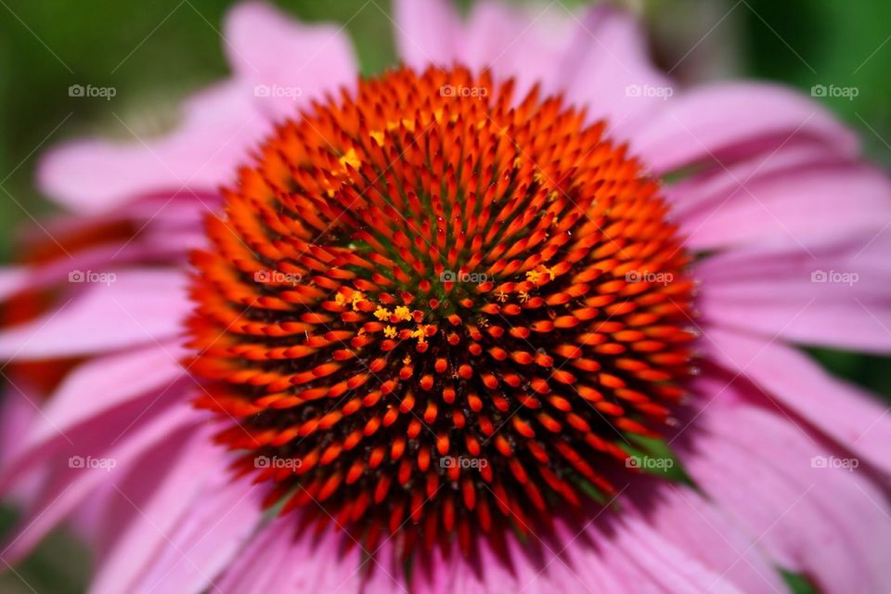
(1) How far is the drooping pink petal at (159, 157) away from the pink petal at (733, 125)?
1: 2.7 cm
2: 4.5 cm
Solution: 2
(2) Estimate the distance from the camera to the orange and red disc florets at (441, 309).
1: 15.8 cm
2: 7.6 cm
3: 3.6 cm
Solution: 2
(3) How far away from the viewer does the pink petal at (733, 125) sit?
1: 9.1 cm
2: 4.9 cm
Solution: 1
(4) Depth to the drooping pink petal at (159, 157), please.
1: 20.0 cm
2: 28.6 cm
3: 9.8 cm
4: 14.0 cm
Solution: 3
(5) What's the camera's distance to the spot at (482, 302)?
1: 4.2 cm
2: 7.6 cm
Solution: 2
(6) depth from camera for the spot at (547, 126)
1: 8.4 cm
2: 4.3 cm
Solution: 1
